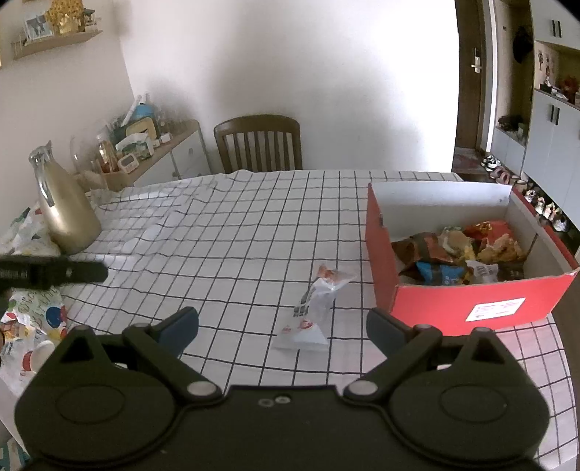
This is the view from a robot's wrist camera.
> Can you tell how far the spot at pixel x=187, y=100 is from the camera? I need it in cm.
121.5 centimeters
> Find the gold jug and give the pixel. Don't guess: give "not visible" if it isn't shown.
x=65, y=213
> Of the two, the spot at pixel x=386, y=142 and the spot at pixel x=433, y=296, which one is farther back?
the spot at pixel x=386, y=142
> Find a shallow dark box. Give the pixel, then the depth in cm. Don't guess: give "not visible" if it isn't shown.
not visible
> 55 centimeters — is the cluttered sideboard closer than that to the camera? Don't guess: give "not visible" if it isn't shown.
no
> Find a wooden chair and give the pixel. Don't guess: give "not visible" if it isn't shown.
x=258, y=143
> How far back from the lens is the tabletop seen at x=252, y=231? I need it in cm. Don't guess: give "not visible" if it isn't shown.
52.8 centimeters
